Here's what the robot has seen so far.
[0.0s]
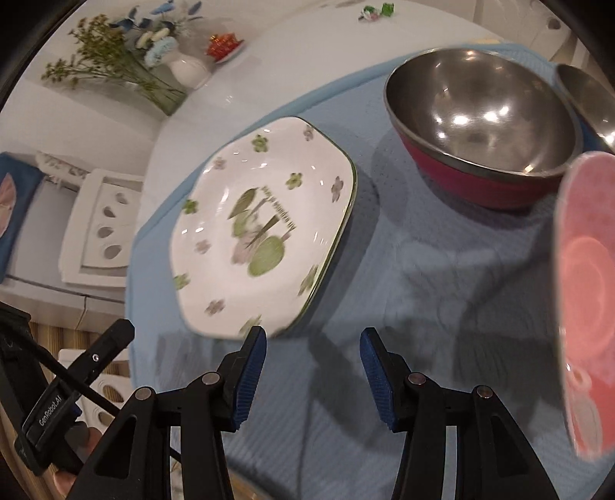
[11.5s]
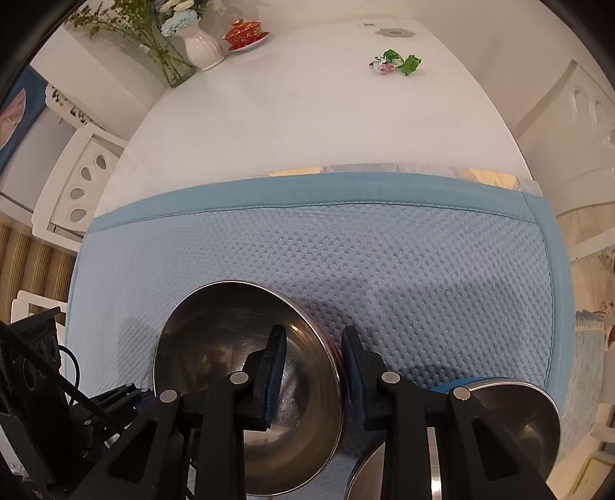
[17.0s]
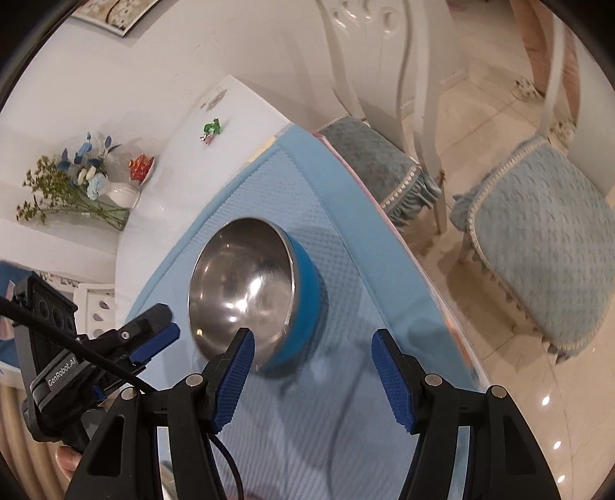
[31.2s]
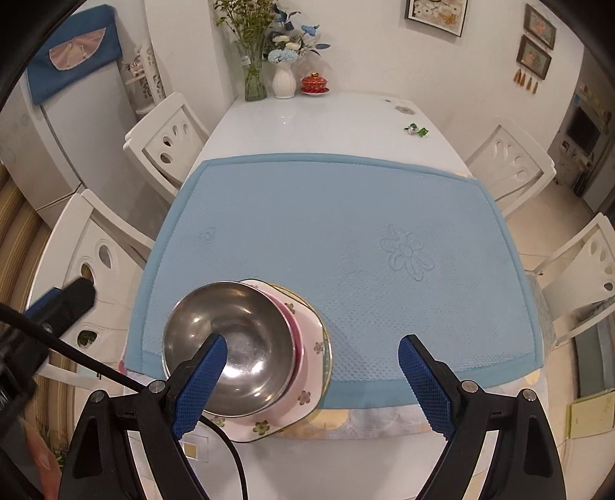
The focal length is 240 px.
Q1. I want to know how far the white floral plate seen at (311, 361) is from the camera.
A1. 25.2cm

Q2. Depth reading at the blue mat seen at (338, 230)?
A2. 39.5cm

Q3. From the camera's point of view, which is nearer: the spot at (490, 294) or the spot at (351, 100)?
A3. The spot at (490, 294)

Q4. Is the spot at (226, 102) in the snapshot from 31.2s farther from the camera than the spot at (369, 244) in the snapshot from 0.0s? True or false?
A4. True

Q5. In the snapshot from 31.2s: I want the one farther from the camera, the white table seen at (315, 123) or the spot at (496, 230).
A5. The white table seen at (315, 123)

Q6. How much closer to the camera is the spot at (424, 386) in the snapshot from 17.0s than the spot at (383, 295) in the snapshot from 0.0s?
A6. 7.3cm

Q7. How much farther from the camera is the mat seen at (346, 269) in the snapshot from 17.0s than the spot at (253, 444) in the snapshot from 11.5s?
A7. 7.4cm

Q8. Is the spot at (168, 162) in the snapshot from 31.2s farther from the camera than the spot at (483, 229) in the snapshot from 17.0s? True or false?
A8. True

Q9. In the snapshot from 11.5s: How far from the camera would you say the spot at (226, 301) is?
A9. 12.8cm

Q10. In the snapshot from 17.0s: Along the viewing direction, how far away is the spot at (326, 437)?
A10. 17.3cm

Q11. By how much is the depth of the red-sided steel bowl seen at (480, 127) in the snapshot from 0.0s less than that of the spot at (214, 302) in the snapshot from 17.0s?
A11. 8.8cm

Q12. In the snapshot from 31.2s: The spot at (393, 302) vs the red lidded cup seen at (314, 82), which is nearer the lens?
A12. The spot at (393, 302)

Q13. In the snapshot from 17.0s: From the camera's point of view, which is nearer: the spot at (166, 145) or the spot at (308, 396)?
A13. The spot at (308, 396)

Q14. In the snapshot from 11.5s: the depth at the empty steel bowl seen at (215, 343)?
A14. 13.8cm

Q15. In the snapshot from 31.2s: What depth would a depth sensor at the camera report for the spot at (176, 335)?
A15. 18.3cm

